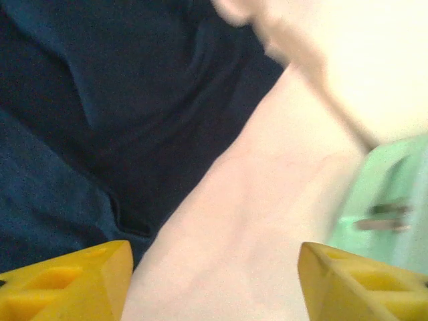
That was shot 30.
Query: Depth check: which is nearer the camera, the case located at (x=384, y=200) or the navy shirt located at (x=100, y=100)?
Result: the navy shirt
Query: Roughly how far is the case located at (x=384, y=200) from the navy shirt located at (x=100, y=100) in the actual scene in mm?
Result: 287mm
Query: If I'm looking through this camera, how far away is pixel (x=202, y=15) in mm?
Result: 272mm
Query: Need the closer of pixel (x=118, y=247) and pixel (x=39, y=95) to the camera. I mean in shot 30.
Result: pixel (x=118, y=247)
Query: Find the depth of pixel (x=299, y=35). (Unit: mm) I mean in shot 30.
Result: 336mm
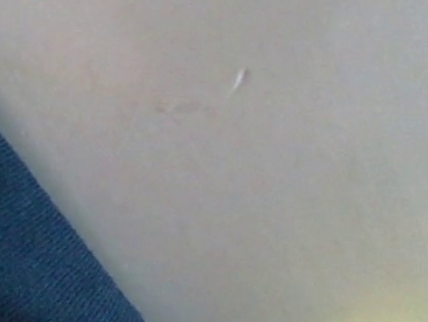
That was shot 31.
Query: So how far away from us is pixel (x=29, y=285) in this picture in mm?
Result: 76mm
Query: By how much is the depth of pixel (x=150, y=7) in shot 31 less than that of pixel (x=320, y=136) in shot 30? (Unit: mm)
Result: 264mm
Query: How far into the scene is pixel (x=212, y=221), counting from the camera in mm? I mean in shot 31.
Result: 81mm
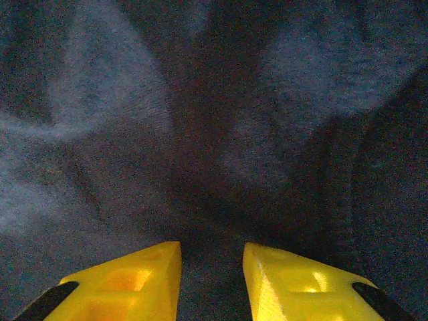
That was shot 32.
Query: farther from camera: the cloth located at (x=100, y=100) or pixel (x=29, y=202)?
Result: pixel (x=29, y=202)
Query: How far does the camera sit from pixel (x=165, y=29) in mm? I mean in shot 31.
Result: 74mm
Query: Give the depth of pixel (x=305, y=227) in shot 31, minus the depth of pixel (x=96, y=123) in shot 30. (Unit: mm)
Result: -130mm
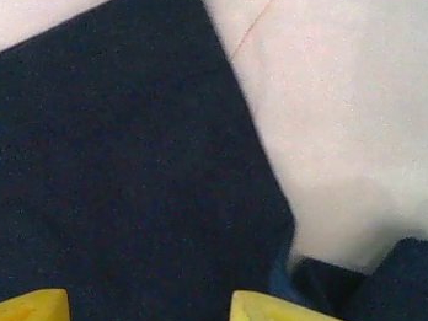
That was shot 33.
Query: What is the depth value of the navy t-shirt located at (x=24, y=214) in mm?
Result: 112mm
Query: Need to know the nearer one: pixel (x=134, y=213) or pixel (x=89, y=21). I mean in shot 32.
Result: pixel (x=89, y=21)
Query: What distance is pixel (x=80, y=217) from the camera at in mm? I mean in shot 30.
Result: 197mm
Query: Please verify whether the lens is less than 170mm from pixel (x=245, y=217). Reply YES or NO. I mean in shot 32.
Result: YES
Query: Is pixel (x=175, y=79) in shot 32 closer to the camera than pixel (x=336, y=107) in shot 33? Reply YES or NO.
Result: YES
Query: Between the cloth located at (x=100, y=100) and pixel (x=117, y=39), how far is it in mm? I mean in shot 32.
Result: 21mm
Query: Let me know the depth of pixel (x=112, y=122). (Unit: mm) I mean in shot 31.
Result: 77mm
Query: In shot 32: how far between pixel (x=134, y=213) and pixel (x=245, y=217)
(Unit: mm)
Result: 43mm
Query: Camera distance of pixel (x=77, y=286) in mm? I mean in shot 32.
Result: 62mm
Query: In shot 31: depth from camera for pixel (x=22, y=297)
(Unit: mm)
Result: 75mm
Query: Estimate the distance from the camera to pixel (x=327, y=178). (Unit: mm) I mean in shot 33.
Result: 131mm
